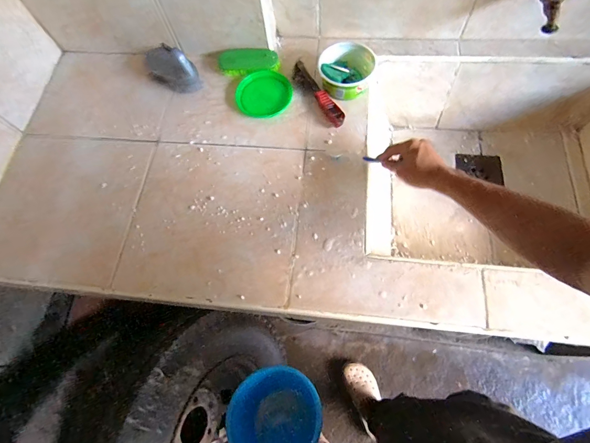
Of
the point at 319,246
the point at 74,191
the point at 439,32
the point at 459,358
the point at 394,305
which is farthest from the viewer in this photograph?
the point at 459,358

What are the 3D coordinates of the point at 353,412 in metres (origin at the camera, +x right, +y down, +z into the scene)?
(0.216, 0.706, 1.179)

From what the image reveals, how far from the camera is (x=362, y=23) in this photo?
0.700 meters

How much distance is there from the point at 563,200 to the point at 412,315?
56.8 centimetres

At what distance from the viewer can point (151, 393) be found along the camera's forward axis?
0.666m

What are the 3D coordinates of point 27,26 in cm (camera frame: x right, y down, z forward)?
(-56.8, -41.3, 68.6)

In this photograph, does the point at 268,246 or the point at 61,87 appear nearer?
the point at 268,246

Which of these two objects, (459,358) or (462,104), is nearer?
(462,104)

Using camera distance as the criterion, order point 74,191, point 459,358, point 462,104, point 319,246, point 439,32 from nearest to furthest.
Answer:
1. point 319,246
2. point 74,191
3. point 439,32
4. point 462,104
5. point 459,358

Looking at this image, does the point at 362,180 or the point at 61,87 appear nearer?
the point at 362,180

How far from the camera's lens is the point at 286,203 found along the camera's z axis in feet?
1.913

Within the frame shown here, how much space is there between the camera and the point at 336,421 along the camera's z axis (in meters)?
1.191

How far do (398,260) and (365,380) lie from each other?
2.811 feet

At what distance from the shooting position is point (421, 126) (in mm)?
828

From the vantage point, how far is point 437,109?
0.792 meters

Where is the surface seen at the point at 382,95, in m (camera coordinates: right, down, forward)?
(0.213, -0.307, 0.776)

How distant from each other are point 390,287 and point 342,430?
3.086 ft

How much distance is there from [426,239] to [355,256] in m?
0.269

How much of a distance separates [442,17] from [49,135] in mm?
855

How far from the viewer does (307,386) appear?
54.4cm

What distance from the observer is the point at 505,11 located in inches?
25.12

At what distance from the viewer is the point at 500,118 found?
79.0 cm

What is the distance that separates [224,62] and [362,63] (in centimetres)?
29.6
